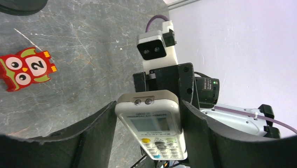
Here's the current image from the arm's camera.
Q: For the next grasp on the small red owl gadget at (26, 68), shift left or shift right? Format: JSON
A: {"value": "left"}
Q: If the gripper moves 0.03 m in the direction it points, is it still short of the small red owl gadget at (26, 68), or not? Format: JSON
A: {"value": true}
